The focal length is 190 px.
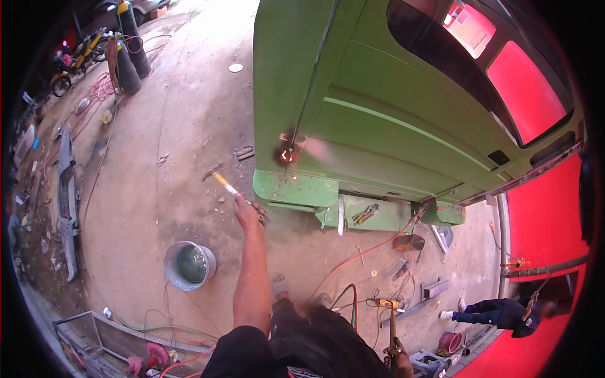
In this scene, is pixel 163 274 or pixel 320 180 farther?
pixel 163 274

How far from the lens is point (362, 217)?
1149mm

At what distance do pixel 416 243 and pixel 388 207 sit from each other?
0.495 metres

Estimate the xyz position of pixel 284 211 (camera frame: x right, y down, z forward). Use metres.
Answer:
(-0.115, 0.113, 1.458)

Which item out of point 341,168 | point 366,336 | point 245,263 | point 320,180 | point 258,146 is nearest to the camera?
point 245,263

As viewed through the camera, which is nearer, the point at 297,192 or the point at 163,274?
the point at 297,192

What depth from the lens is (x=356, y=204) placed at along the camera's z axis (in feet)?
3.806

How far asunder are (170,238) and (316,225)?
1183 millimetres

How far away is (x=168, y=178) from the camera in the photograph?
134.1 centimetres

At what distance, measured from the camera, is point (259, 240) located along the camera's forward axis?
0.472 metres

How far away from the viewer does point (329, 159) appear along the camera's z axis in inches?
27.77

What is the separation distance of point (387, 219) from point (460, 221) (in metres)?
0.571

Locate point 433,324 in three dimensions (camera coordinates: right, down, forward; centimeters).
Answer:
(142.8, 136.0, 134.1)

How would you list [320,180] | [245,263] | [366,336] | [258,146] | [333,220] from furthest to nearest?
[366,336] → [333,220] → [320,180] → [258,146] → [245,263]

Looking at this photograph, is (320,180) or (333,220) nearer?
(320,180)

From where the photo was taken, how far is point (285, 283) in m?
1.313

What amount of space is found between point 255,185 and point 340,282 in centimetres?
103.3

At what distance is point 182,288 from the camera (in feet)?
2.976

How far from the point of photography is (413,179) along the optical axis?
747 mm

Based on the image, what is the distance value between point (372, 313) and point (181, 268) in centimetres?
155.5

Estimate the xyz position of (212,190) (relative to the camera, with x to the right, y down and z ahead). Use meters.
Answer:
(-0.685, -0.050, 1.397)

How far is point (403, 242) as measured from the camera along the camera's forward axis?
4.559ft

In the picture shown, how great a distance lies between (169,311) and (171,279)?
0.471 m
